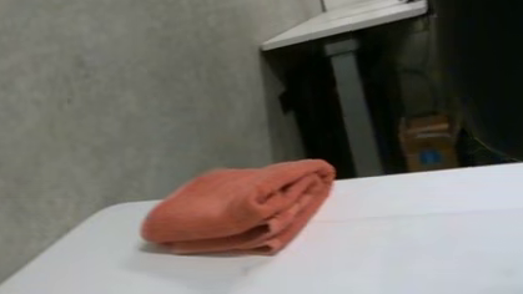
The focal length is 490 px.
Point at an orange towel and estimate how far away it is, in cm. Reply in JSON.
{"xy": [239, 208], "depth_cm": 57.2}
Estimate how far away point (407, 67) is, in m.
2.203
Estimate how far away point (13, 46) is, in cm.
80.4
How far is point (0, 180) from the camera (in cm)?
73.8
